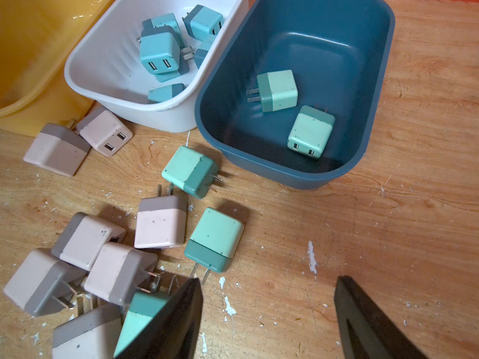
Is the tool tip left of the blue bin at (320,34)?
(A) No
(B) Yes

B

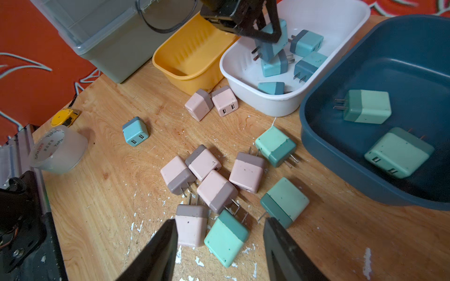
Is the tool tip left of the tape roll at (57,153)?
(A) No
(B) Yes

A

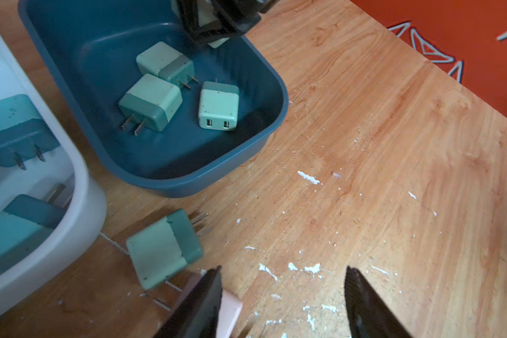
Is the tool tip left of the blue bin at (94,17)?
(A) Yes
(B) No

B

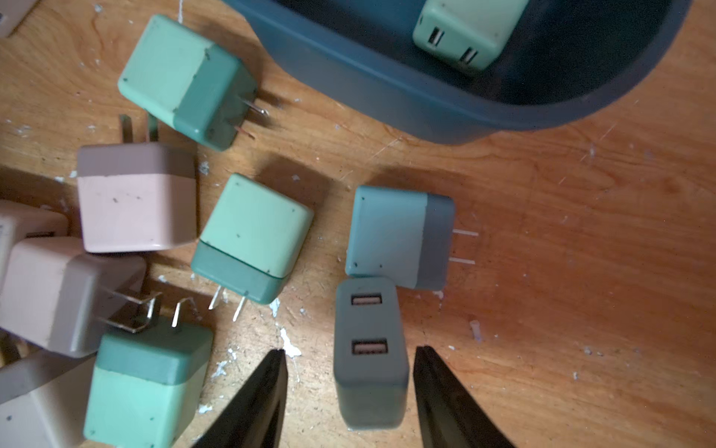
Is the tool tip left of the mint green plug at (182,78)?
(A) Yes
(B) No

B

